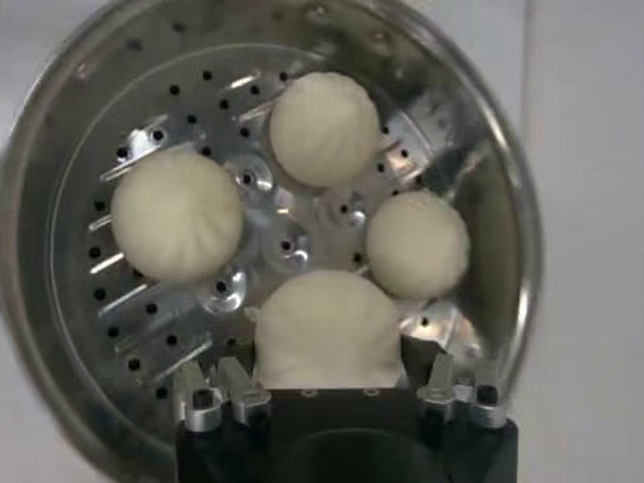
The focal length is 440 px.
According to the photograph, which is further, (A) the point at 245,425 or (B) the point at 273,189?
(B) the point at 273,189

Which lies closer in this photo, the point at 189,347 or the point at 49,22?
the point at 189,347

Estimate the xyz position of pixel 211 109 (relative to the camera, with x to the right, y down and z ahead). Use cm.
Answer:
(-7.2, -8.6, 28.4)

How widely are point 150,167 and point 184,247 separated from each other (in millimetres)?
49

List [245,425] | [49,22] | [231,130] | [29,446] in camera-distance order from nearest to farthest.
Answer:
[245,425]
[231,130]
[29,446]
[49,22]

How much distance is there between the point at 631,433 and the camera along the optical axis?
376 mm

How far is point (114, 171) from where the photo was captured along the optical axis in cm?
26.0

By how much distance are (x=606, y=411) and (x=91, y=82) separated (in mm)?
480

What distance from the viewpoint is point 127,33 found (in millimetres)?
219

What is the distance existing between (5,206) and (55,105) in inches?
2.14

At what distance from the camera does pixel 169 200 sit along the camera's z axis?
0.748ft

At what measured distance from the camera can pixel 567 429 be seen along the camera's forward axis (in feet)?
1.399

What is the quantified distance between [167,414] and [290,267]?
0.114 metres

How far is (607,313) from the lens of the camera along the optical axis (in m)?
0.420

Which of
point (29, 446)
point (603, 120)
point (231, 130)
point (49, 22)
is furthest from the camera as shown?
point (603, 120)

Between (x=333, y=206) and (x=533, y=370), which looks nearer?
(x=333, y=206)

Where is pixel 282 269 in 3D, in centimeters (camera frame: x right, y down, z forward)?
(-2.6, 1.8, 28.1)

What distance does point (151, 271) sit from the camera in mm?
238

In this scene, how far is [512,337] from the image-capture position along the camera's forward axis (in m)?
0.253

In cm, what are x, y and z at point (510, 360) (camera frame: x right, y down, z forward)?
(11.2, 7.0, 25.9)

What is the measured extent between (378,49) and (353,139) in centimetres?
6.9

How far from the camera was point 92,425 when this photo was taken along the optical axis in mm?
186

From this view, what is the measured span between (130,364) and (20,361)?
3.16 inches
